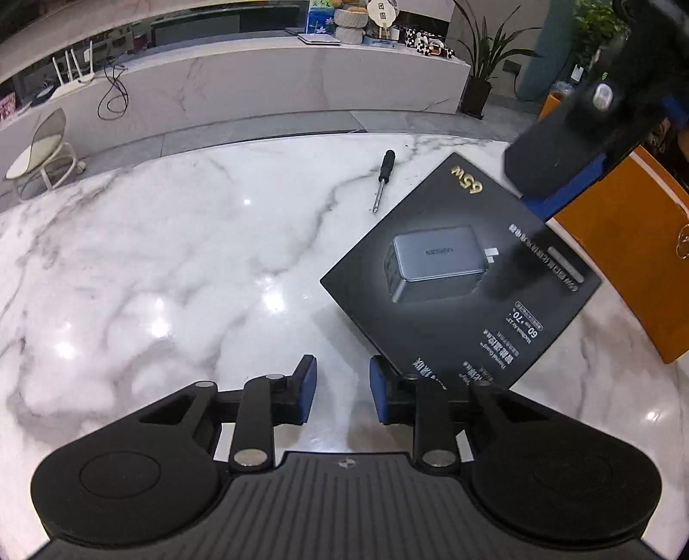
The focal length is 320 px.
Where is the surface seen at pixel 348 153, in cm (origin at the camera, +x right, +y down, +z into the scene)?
(0.2, -13.6, 30.5)

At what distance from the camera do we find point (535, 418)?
0.240 feet

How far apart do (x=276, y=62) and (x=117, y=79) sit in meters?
0.626

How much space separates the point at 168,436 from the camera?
6.1 centimetres

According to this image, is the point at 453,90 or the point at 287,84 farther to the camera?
the point at 453,90

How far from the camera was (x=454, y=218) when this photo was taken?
14.5 centimetres

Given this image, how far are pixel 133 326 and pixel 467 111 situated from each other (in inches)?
74.24

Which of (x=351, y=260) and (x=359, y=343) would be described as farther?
(x=359, y=343)

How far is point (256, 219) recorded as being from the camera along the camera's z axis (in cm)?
23.4

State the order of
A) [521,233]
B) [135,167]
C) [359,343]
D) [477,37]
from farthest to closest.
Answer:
[477,37] > [135,167] > [359,343] > [521,233]

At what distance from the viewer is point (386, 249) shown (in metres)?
0.156

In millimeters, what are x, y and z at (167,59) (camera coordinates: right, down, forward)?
(-677, -864, 842)

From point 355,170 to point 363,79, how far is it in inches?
46.97

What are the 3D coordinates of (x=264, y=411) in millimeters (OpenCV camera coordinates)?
(-22, 34, 81)

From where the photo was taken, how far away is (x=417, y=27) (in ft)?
4.057

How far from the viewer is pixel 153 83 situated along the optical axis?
85.1 cm

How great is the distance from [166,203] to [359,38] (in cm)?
134.9

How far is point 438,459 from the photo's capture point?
6.2cm

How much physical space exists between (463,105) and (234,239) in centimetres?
179.3

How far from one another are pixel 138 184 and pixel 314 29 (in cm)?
136.8

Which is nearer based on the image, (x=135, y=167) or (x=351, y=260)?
(x=351, y=260)

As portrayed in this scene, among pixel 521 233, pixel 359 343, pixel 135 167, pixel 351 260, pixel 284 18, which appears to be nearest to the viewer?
pixel 521 233

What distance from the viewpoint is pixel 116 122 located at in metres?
0.888
